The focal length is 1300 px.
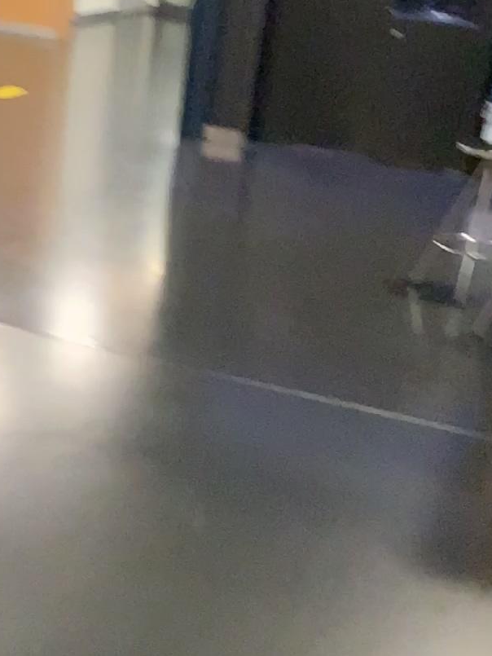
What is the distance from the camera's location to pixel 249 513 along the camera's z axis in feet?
10.7

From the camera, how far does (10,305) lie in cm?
447

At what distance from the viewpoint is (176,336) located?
14.4 ft

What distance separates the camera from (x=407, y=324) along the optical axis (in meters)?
4.87

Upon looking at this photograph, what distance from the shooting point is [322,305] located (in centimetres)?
493

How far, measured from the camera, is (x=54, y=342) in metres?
4.19

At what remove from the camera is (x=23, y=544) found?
2.93 metres

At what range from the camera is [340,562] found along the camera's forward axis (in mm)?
3087
